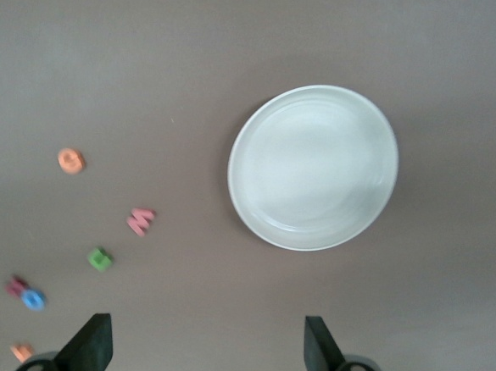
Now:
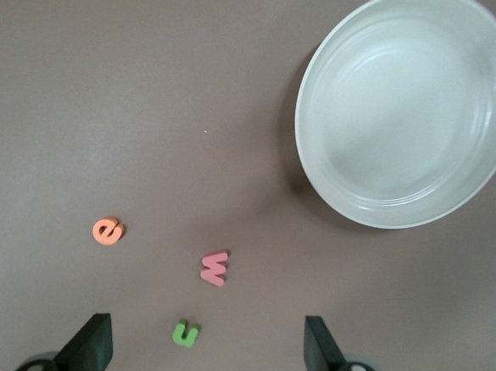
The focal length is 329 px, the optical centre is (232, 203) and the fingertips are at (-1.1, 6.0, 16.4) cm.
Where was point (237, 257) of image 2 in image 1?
[161, 220]
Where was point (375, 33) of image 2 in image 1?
[315, 105]
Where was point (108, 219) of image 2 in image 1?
[75, 152]
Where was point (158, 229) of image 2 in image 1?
[110, 176]
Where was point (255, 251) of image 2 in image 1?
[175, 221]
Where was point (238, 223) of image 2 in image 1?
[170, 195]
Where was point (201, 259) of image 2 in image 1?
[132, 209]
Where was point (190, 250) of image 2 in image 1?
[127, 200]
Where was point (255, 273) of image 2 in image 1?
[169, 236]
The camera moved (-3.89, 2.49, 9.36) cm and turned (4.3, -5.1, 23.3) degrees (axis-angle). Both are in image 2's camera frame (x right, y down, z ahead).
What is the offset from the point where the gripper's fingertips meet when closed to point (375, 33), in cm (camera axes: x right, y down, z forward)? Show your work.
Match in image 1: (315, 105)
Lens distortion: small
With the camera's turn undone = (315, 105) rotated by (-4.3, 5.1, -23.3) degrees = (303, 99)
Parallax in x = 303 - 375 = -72 px
Pixels from centre = 303 - 232 = 71 px
Depth = (focal length * move right - pixels from centre * move ahead) / parallax = (329 * (-3.89) - 71 * 9.36) / (-72) = (-1279.81 - 664.56) / (-72) = -1944.37 / (-72) = 27.0 cm
Right of the camera ≈ 11.8 cm
Down from the camera ≈ -14.2 cm
From the fingertips = (right, down, depth) - fingertips = (11.8, -14.2, 27.0) - (-1.1, 6.0, 16.4) = (12.9, -20.2, 10.6) cm
Between the fingers? no
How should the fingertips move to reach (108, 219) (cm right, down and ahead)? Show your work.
Match in image 1: (75, 152)
Lens distortion: small
With the camera's turn undone = (75, 152) rotated by (-4.3, 5.1, -23.3) degrees = (107, 236)
Parallax in y = 236 - 219 = 17 px
Pixels from centre = 236 - 203 = 33 px
Depth = (focal length * move down - pixels from centre * move ahead) / parallax = (329 * 2.49 - 33 * 9.36) / 17 = (819.21 - 308.88) / 17 = 510.33 / 17 = 30.0 cm
Right of the camera = (x - centre x) * depth / focal length = (108 - 232) * 30.0 / 329 = -11.3 cm
Down from the camera = (y - centre y) * depth / focal length = (219 - 203) * 30.0 / 329 = 1.5 cm
From the fingertips = (right, down, depth) - fingertips = (-11.3, 1.5, 30.0) - (-1.1, 6.0, 16.4) = (-10.2, -4.5, 13.6) cm
Between the fingers? no
